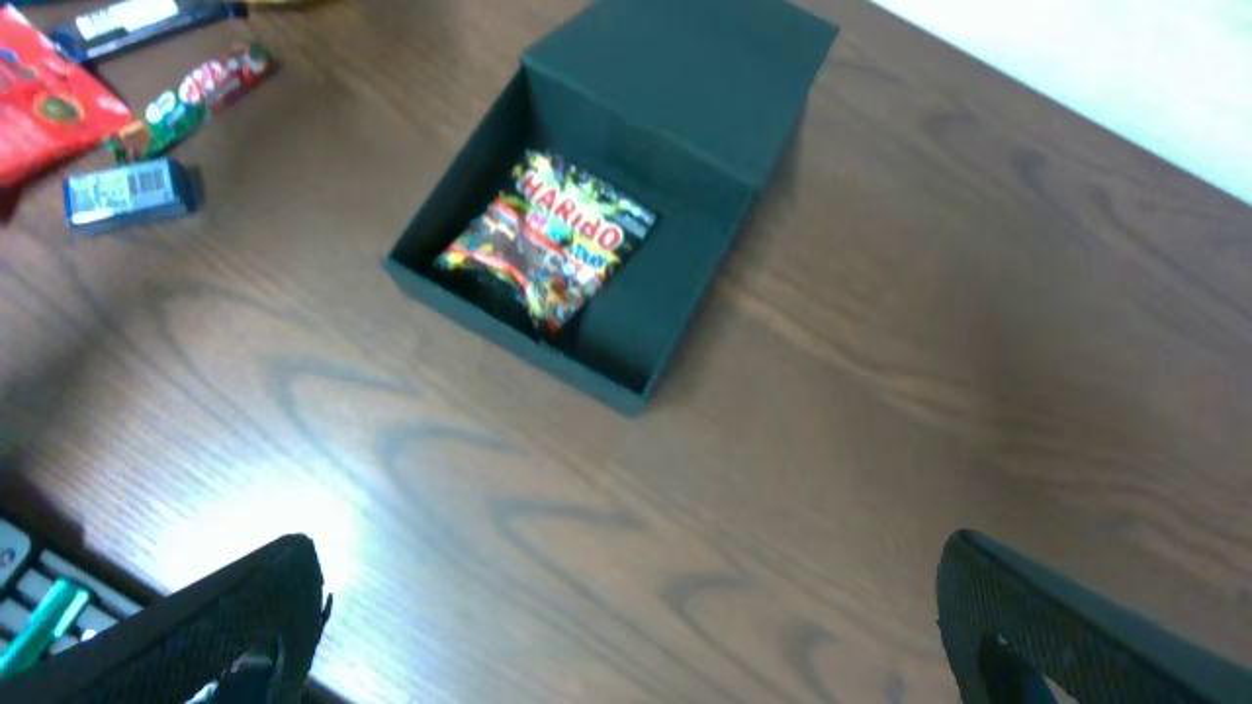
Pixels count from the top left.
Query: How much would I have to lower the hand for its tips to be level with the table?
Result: 380 millimeters.
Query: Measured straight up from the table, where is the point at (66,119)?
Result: 19 millimeters.
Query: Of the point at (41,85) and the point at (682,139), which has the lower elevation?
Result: The point at (41,85).
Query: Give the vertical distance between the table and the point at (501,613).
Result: 0 millimeters.
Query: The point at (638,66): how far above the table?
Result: 54 millimeters.
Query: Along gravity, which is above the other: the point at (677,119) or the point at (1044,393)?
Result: The point at (677,119).
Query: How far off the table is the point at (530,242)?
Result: 18 millimeters.
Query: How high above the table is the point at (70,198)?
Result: 22 millimeters.
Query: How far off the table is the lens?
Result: 480 millimeters.
